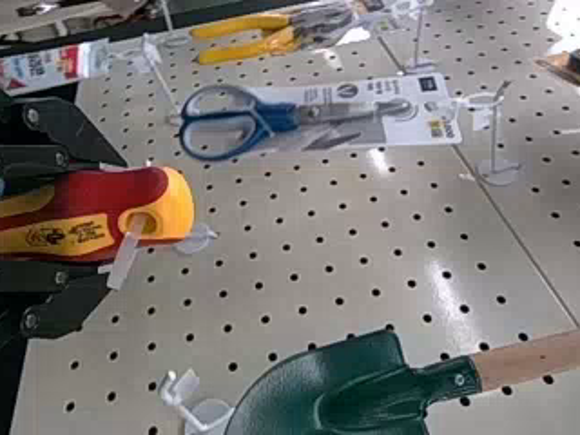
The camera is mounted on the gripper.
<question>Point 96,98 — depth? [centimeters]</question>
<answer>about 49 cm</answer>
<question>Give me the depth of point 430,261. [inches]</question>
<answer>about 13 in</answer>
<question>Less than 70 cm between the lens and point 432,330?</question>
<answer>yes</answer>
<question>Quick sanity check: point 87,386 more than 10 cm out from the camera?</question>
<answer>yes</answer>
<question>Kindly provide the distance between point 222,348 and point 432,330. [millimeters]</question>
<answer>about 153 mm</answer>
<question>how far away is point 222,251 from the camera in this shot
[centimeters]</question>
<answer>about 34 cm</answer>
